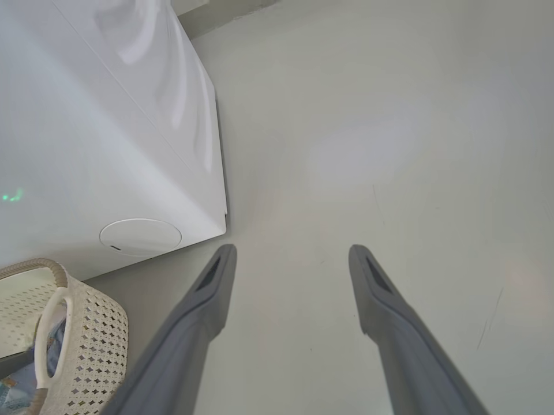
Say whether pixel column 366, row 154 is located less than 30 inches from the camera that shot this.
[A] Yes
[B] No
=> [A]
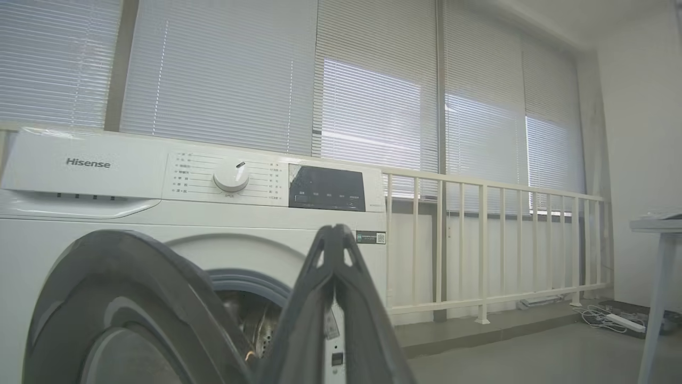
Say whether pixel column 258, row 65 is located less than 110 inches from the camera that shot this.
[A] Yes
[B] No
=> [A]
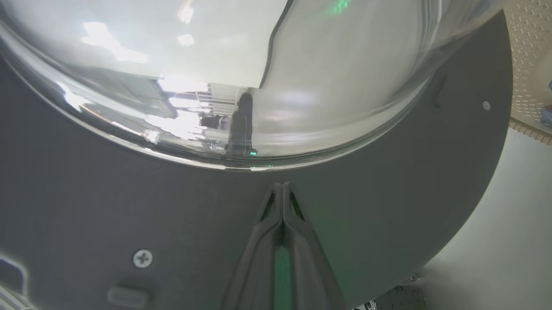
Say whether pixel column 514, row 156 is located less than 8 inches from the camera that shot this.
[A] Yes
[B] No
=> [B]
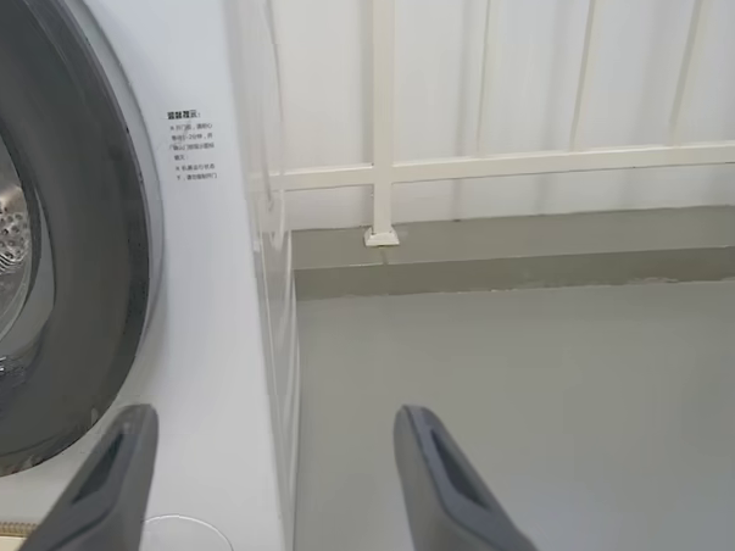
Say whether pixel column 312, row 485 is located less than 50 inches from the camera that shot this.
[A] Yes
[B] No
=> [A]
